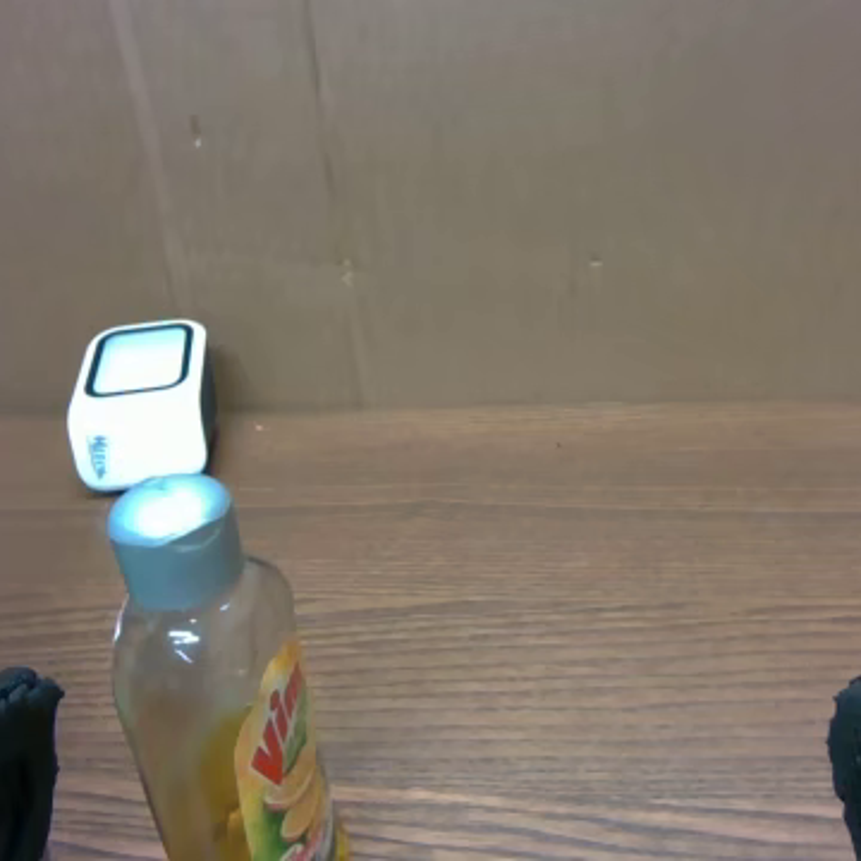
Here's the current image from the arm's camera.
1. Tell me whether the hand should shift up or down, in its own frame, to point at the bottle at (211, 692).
Down.
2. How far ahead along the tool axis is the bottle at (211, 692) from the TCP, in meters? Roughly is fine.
Around 0.08 m.
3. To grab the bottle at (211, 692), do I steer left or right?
Left.
